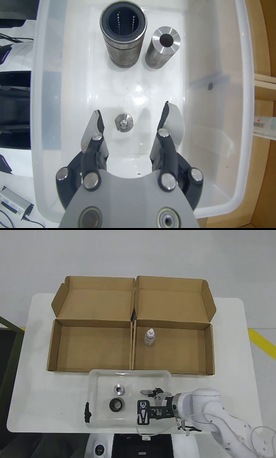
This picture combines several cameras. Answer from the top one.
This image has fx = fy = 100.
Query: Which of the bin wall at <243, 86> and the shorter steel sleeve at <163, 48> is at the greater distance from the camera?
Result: shorter steel sleeve
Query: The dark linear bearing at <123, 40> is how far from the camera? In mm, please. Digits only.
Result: 107
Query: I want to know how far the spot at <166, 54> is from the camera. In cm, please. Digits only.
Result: 13.1
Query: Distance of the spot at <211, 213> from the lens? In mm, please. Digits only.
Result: 95
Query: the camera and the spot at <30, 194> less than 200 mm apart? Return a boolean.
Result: false
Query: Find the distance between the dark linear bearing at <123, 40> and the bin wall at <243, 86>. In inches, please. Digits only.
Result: 5.0
